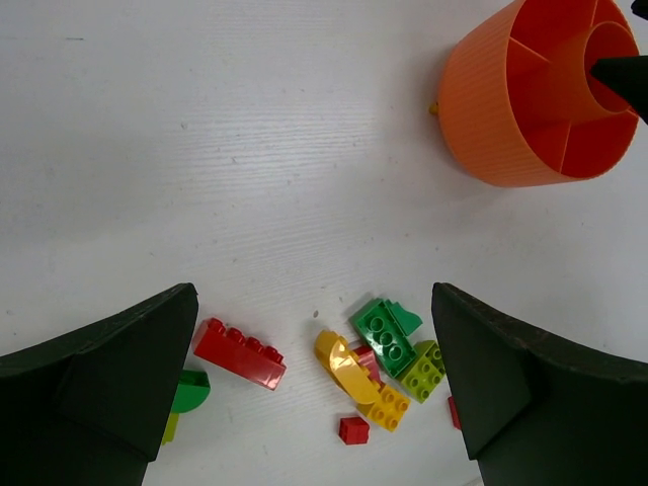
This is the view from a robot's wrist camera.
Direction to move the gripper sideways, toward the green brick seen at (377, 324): right.
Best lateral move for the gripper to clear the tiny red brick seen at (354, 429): left.
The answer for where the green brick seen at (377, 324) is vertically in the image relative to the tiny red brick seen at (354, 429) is up.
